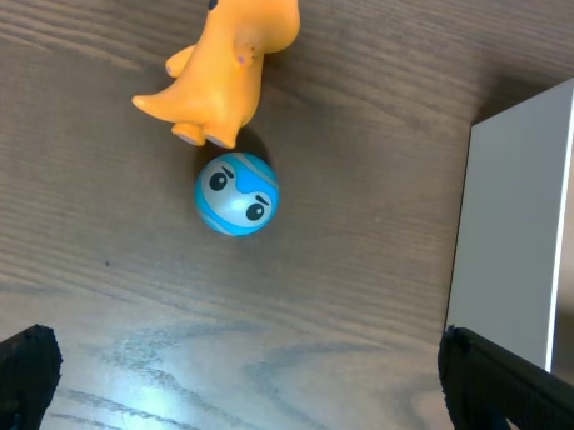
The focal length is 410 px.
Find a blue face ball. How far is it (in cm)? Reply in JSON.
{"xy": [236, 194], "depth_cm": 25.9}
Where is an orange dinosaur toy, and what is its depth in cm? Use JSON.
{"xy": [209, 100], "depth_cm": 26.8}
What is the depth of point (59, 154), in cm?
31.2
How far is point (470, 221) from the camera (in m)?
0.32
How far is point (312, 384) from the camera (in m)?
0.31
